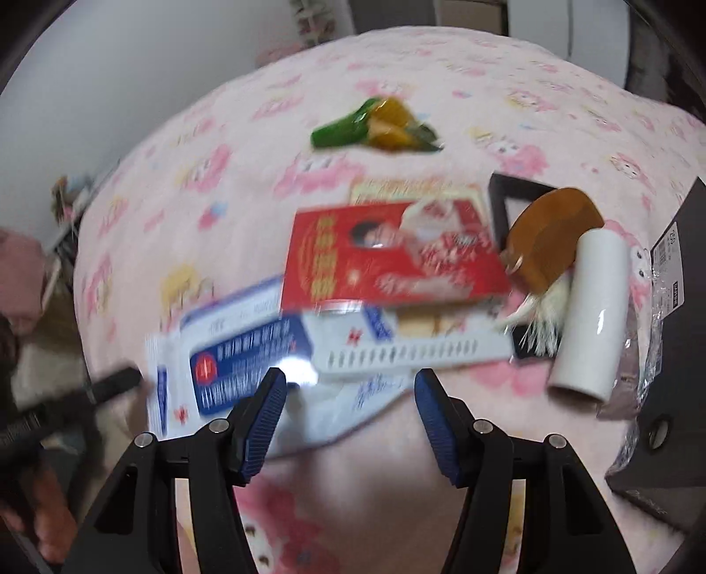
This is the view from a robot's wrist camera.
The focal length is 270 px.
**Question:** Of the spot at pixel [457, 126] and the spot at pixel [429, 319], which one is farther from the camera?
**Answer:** The spot at pixel [457, 126].

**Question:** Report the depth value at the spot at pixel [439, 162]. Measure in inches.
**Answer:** 8.4 inches.

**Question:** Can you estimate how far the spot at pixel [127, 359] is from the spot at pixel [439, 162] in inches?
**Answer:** 12.5 inches.

